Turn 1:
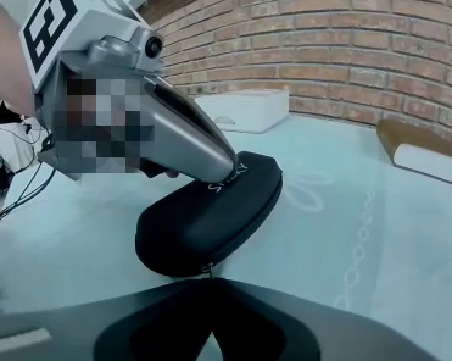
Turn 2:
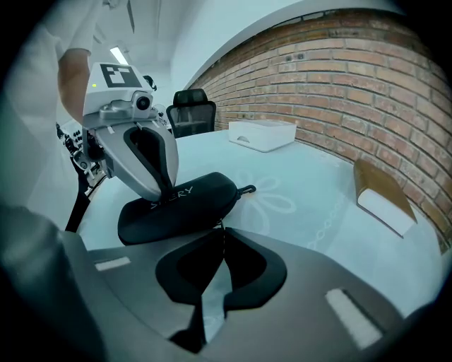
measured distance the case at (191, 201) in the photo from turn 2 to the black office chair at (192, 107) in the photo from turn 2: 1203 mm
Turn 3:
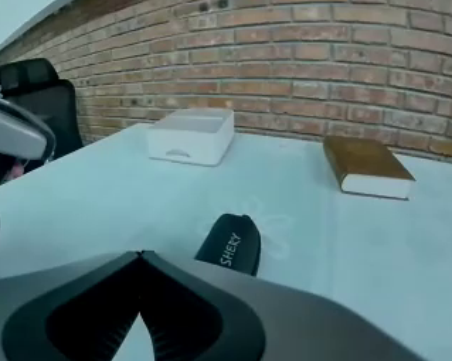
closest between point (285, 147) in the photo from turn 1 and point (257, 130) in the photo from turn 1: point (285, 147) in the photo from turn 1
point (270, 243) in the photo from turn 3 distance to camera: 337 mm
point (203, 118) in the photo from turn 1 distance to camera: 144 mm
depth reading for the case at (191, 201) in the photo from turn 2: 102 mm
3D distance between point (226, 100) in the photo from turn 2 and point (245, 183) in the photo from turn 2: 1058 mm
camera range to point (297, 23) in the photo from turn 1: 502 mm
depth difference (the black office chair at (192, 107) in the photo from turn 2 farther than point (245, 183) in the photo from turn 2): 777 mm
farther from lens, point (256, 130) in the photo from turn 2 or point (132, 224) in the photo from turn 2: point (256, 130) in the photo from turn 2
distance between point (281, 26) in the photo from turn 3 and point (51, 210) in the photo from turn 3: 808 mm
